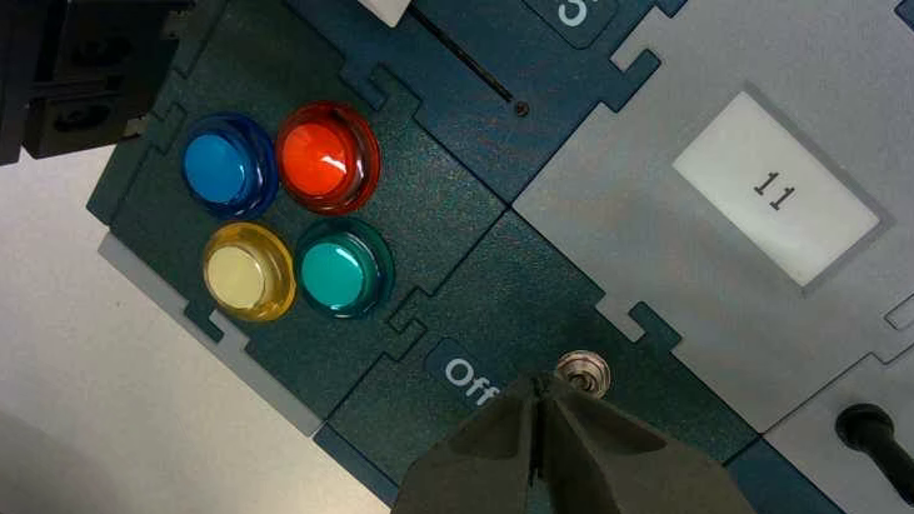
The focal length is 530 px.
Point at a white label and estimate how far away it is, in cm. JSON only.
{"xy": [744, 163], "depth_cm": 13.4}
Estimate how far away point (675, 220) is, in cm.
14.1
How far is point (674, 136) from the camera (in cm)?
13.5
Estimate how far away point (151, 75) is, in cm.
9.1
